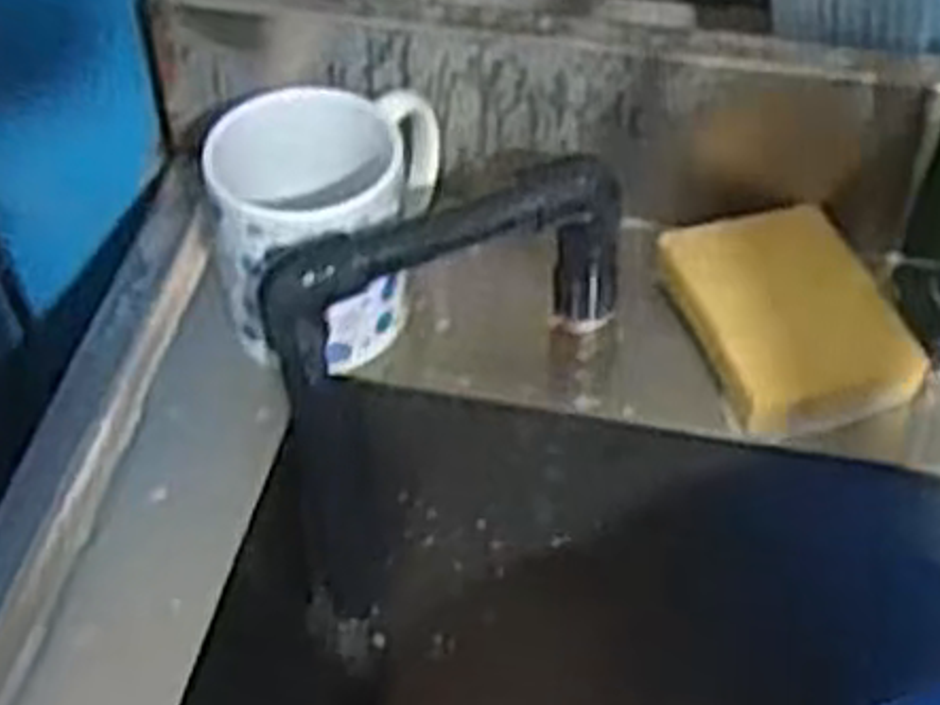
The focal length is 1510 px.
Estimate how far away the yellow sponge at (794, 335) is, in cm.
63.9
